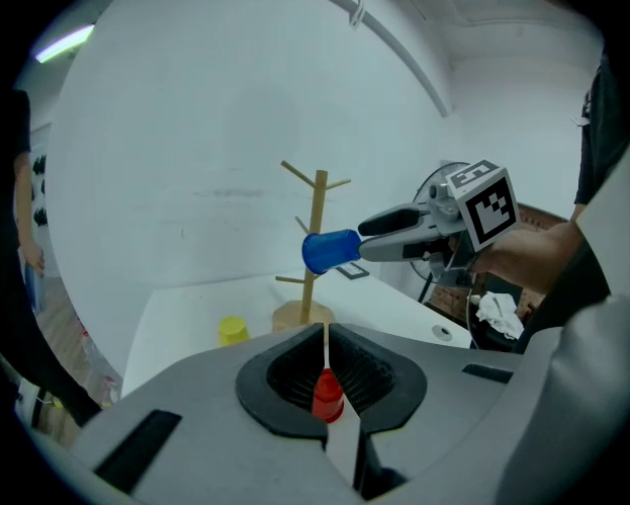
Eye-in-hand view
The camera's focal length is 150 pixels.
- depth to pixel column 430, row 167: 975 millimeters
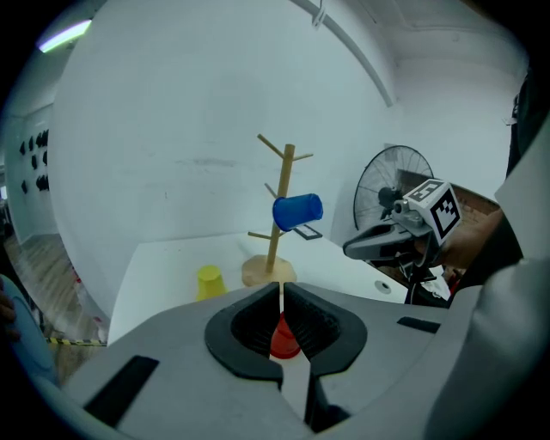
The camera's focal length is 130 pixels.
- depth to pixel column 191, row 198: 412 millimeters
